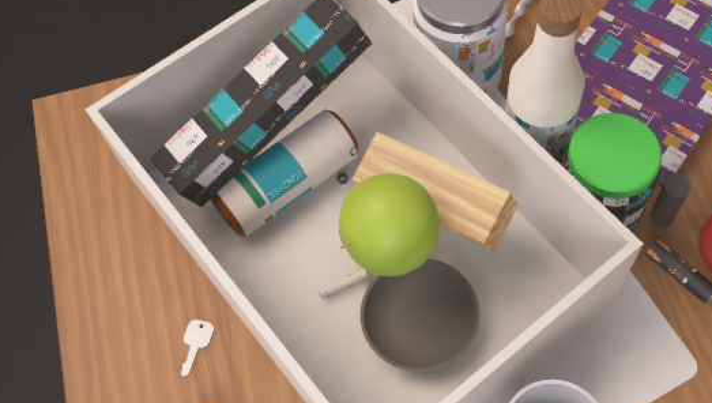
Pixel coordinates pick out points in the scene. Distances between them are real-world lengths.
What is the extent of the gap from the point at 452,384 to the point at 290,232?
0.20 metres

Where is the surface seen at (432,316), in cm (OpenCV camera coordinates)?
(6.5, 9.9, 75.5)

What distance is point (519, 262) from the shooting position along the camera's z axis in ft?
2.54

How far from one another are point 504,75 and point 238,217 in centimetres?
30.1

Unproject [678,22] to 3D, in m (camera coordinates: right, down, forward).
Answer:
(0.320, -0.178, 0.856)

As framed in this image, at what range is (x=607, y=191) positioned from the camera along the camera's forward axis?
682 millimetres

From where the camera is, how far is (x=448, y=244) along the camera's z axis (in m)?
0.79

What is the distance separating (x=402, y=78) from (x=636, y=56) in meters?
0.23

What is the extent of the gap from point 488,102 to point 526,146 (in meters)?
0.05

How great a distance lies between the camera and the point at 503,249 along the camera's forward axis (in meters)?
0.78

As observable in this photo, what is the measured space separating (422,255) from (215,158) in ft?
0.65

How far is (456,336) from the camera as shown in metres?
0.74

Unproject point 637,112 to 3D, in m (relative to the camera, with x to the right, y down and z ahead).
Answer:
(0.265, -0.084, 0.814)

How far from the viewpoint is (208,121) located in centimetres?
75.0

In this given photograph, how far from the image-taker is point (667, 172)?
2.571ft

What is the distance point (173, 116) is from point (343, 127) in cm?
15.5

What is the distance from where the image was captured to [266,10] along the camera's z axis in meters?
0.79

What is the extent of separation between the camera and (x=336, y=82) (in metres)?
0.88
